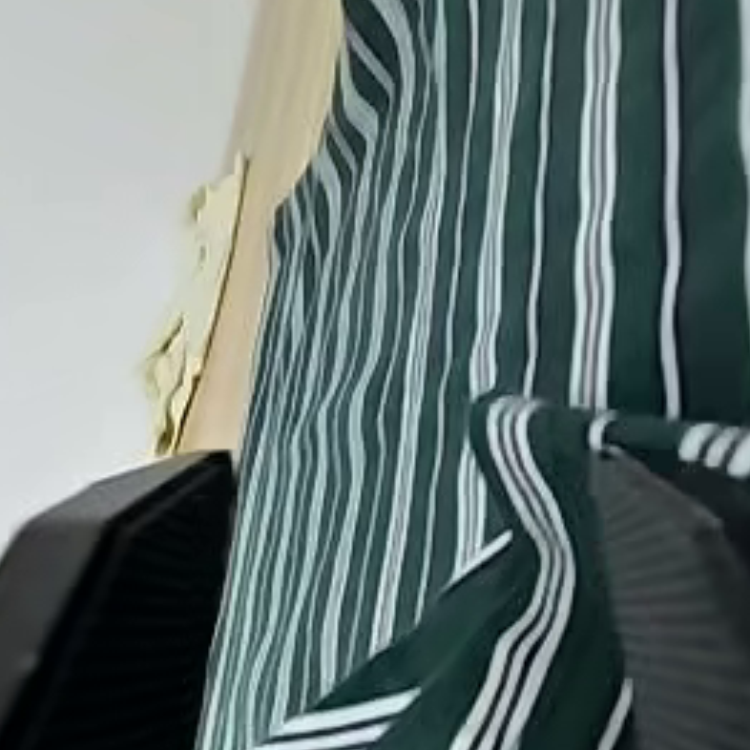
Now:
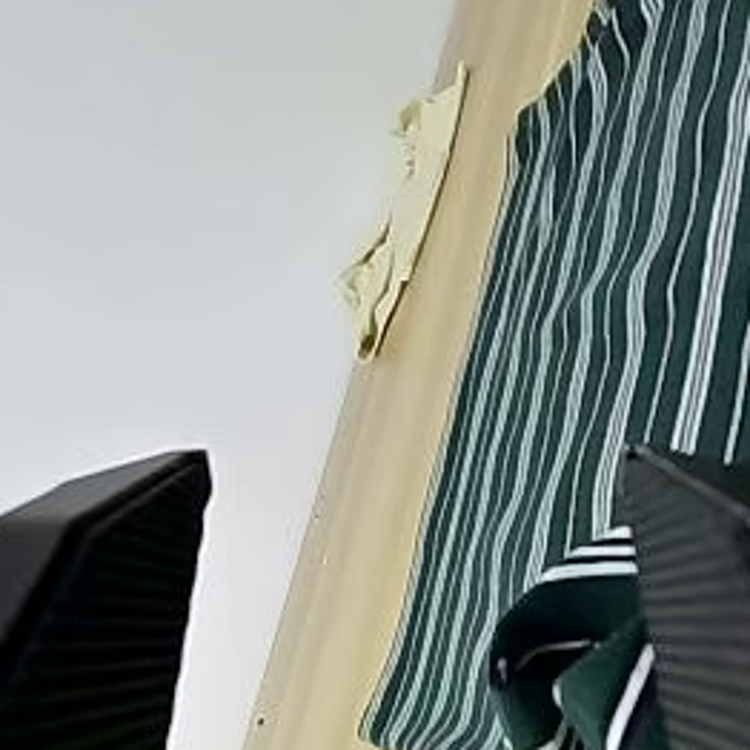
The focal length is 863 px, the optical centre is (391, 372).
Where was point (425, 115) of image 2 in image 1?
[210, 203]
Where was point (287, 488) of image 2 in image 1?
hidden
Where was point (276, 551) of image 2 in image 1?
hidden
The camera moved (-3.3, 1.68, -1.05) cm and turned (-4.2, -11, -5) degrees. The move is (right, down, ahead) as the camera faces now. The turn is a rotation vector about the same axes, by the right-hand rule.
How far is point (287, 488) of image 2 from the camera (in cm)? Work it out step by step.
In image 1: hidden, so can't triangulate
Depth ~ 70.5 cm
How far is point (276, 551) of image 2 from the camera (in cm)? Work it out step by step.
In image 1: hidden, so can't triangulate
Depth ~ 69.6 cm
